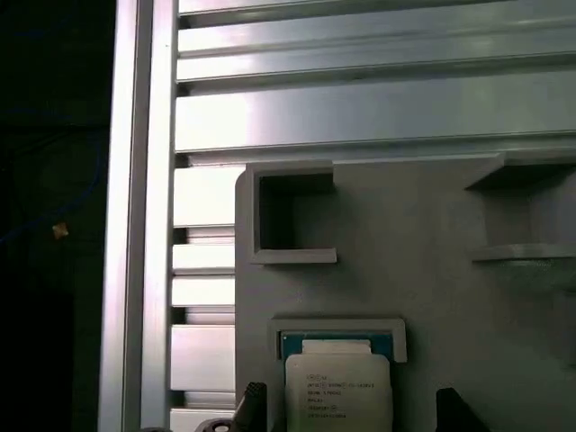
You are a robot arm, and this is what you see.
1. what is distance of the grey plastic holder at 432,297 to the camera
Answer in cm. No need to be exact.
It's 15 centimetres away.
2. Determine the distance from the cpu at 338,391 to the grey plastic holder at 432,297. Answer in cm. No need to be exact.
Roughly 6 centimetres.
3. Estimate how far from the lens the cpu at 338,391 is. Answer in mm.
It's about 137 millimetres away.
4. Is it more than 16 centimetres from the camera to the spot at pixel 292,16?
yes
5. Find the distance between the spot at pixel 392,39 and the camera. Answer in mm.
Maybe 217 millimetres.
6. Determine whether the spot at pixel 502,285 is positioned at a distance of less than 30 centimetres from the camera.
yes
